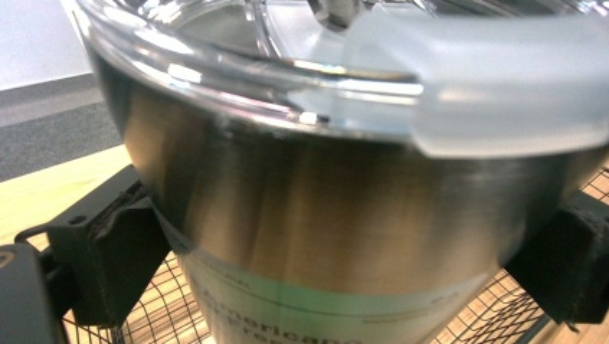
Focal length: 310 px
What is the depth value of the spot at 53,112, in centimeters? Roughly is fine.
131 cm
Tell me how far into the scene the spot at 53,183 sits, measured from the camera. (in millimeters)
297 mm
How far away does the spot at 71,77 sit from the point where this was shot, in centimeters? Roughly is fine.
138 cm
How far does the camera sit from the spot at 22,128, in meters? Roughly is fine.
1.24 m
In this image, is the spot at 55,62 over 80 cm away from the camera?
Yes
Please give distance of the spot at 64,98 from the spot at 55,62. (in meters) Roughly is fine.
0.15 m
